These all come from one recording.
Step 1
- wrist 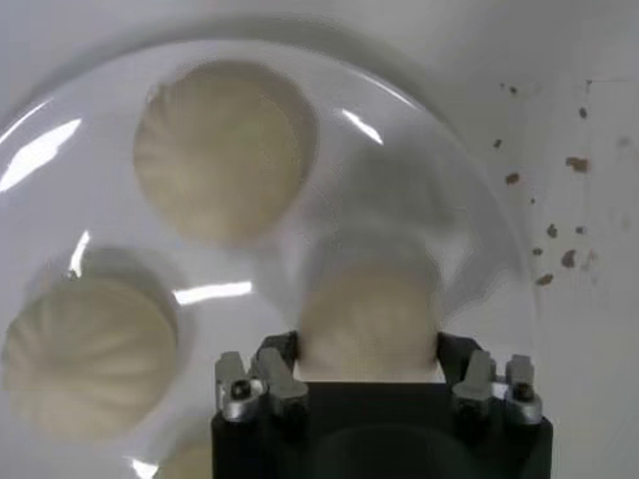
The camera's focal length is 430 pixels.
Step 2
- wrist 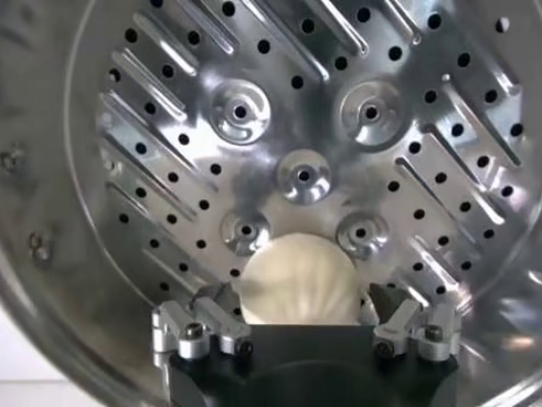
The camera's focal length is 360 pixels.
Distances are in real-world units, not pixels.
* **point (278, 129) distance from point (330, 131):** 3.4 centimeters
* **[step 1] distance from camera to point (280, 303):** 24.8 centimeters
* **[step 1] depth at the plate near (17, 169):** 23.7 centimeters
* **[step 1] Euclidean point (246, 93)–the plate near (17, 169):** 13.1 centimeters
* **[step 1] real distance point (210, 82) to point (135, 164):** 5.8 centimeters
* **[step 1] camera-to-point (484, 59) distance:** 23.7 centimeters
